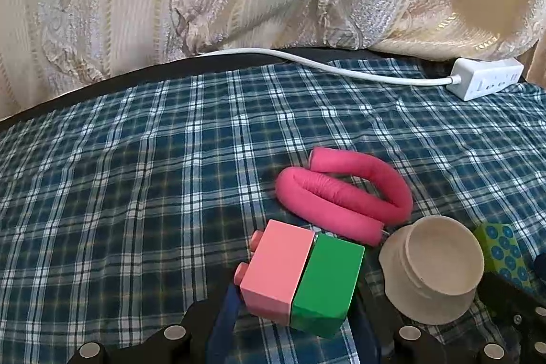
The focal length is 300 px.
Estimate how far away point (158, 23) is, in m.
0.256
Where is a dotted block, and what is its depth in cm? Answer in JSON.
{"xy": [500, 247], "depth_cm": 15.0}
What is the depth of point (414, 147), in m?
0.227
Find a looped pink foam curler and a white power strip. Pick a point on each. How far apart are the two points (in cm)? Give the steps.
Looped pink foam curler: pixel (336, 206), depth ≈ 16.4 cm
White power strip: pixel (482, 79), depth ≈ 27.3 cm
Gap in the image plane ≈ 24.7 cm
Depth gap = 27.3 - 16.4 = 10.9 cm
Distance = √(gap in the image plane² + depth gap²) = √(24.7² + 10.9²) = 27.0 cm
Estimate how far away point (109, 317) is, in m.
0.129
